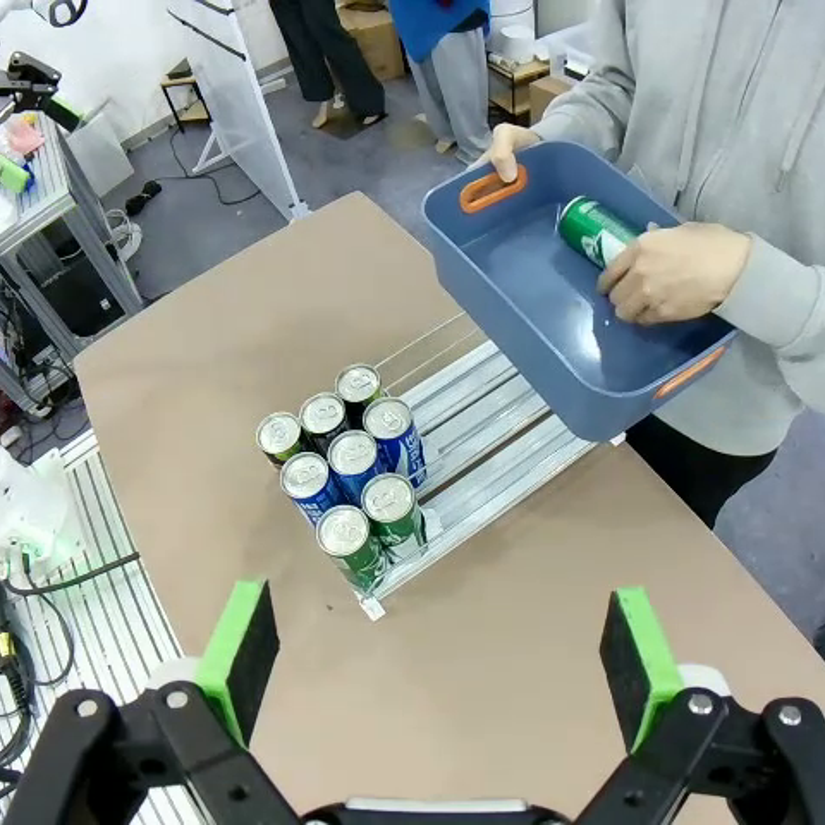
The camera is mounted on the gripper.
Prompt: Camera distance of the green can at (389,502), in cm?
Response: 59.2 centimetres

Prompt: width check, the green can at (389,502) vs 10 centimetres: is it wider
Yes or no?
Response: No

